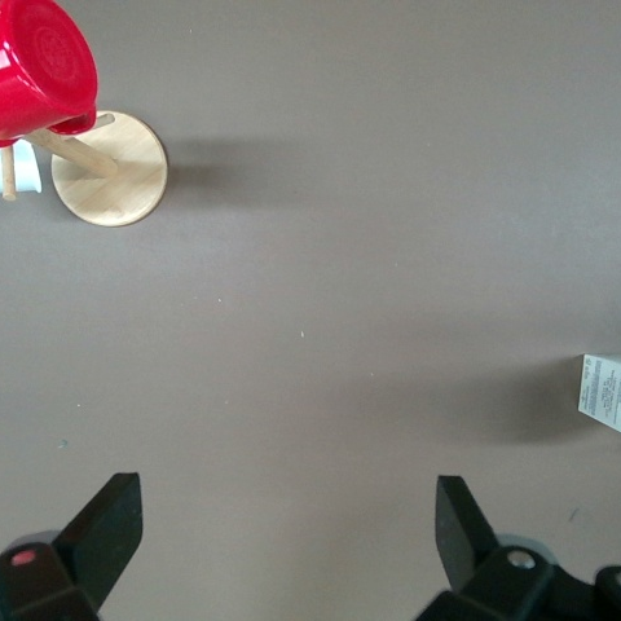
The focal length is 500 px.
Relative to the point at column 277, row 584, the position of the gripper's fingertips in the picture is higher.
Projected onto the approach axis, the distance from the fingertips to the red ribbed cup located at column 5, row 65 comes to 11.3 centimetres.
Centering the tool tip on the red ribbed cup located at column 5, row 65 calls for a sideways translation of 15.5 centimetres left.
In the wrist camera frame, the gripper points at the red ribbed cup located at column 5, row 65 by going up.
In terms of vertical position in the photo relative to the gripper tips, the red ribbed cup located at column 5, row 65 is further up.
